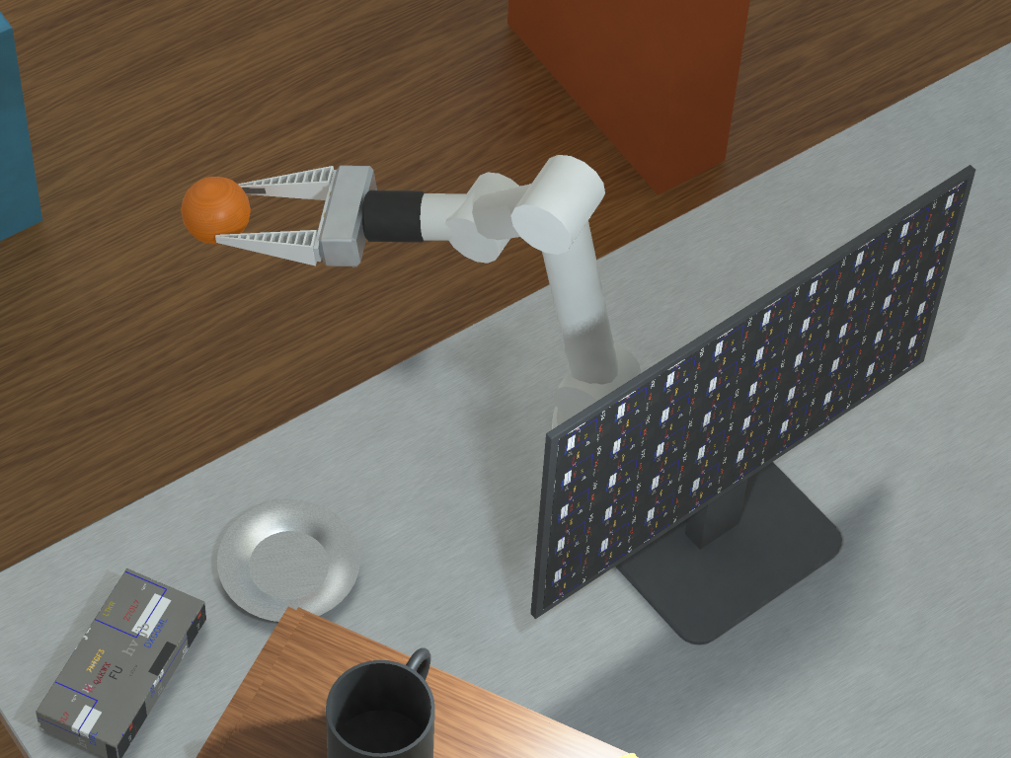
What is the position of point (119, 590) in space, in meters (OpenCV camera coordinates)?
(-0.400, 0.220, 2.977)

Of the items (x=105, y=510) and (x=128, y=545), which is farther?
(x=105, y=510)

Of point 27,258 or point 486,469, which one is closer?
point 486,469

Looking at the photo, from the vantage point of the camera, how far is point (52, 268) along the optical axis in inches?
166.95

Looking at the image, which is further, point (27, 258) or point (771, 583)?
point (27, 258)

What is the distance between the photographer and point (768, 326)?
274.6cm

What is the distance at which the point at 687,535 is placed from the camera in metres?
3.071

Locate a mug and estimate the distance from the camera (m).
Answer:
(382, 711), 2.394 m

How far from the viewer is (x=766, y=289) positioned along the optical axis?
327.6 centimetres

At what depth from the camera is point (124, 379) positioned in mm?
4133

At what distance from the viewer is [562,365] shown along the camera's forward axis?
320.6cm

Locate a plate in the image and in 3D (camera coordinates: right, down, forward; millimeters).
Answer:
[288, 559], at (-230, 191, 3045)

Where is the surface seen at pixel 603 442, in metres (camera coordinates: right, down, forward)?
(0.092, 0.060, 2.687)

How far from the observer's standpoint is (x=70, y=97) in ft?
14.531

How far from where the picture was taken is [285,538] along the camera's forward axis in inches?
120.46

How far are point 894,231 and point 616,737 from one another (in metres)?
0.597

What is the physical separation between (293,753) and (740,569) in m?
0.808

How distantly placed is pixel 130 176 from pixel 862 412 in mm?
1547

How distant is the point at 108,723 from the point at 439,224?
2.152ft
